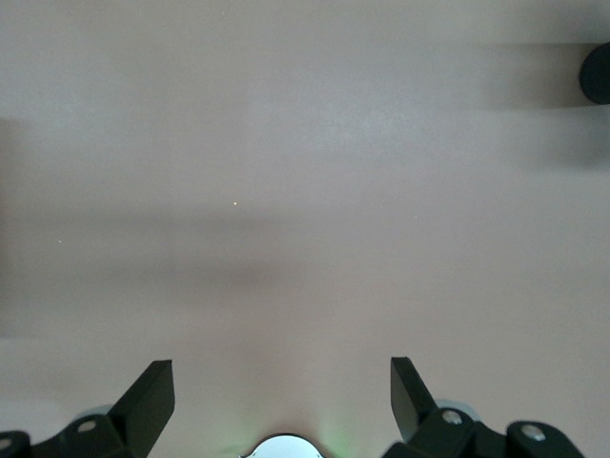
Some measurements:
closest between point (428, 412) and point (287, 158): point (428, 412)
depth at point (34, 219): 63.5 centimeters
point (346, 179) depth estimate: 62.8 centimeters
dist point (287, 158) to point (428, 412): 54.3 centimeters
point (335, 430) to point (34, 219) straight line: 67.4 centimeters
depth to point (335, 430): 71.8 centimeters
depth to point (321, 441): 72.2 centimeters
